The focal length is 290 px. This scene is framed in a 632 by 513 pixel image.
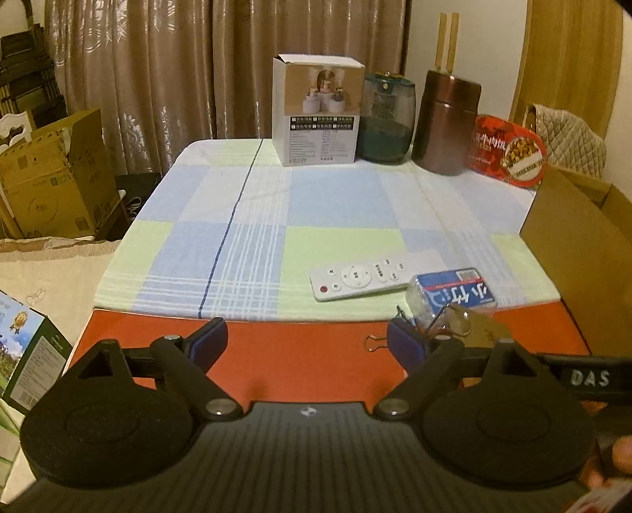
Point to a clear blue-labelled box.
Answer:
(454,294)

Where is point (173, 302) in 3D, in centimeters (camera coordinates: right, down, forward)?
(-13.2, 5.1, 26.6)

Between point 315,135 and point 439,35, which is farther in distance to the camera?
point 439,35

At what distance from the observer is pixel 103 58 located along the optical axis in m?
0.959

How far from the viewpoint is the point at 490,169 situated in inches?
20.61

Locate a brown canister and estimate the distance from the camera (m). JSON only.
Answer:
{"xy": [446, 122], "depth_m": 0.455}

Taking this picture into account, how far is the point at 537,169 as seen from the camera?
1.557 ft

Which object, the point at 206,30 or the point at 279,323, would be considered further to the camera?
the point at 206,30

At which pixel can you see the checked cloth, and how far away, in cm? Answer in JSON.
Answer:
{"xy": [236, 236], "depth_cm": 34.6}

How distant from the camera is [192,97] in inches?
47.54

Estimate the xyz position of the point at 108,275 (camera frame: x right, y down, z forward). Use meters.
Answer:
(-0.228, 0.029, 0.281)

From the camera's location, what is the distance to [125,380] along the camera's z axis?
61mm

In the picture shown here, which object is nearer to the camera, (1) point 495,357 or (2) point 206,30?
(1) point 495,357

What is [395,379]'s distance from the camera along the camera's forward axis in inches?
8.65

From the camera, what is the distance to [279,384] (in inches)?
8.41

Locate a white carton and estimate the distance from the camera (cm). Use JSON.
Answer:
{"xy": [320, 110], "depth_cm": 43.6}

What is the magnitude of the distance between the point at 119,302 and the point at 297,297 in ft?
0.611

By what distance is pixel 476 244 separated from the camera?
35.7 centimetres

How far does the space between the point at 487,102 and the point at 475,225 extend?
1.681ft

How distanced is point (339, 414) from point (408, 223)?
35.9 centimetres

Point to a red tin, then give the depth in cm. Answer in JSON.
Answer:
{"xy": [509, 150], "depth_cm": 48.9}

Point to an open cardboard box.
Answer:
(581, 252)

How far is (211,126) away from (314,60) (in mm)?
1048
